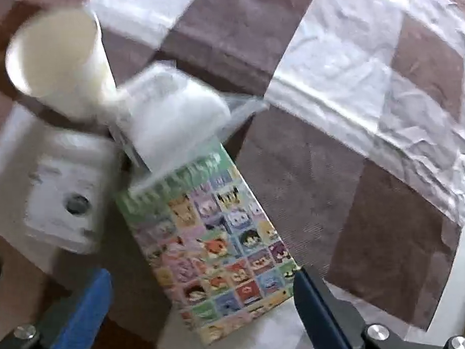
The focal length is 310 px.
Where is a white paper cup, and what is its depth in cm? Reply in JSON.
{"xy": [55, 55], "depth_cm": 20.6}
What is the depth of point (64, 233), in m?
0.187
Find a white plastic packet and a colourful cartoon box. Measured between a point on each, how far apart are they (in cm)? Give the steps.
White plastic packet: pixel (165, 117), depth ≈ 17.4 cm
Colourful cartoon box: pixel (212, 249), depth ≈ 18.0 cm
Gap in the image plane ≈ 8.1 cm
Depth gap = 18.0 - 17.4 = 0.6 cm
Distance = √(gap in the image plane² + depth gap²) = √(8.1² + 0.6²) = 8.1 cm
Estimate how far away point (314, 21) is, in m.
0.255
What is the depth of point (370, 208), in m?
0.224
